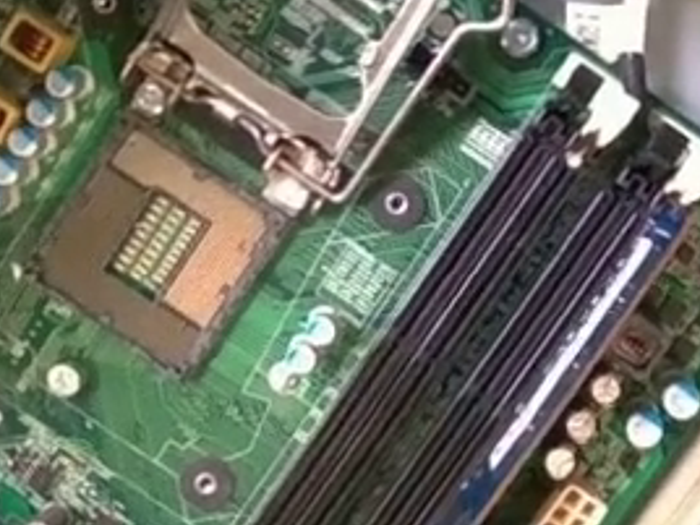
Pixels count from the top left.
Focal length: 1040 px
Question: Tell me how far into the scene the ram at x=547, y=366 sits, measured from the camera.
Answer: Close to 21.5 cm.

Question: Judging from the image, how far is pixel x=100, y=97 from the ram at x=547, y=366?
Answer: I'd say 11.1 cm.

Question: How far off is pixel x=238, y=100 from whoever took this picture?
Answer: It's roughly 21.4 cm from the lens.

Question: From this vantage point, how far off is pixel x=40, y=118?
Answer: It's 21.8 cm away.

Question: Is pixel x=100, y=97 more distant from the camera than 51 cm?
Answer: No

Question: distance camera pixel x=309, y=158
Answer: It's roughly 21.7 cm from the lens.

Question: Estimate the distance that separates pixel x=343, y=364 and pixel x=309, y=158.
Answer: approx 4.6 cm

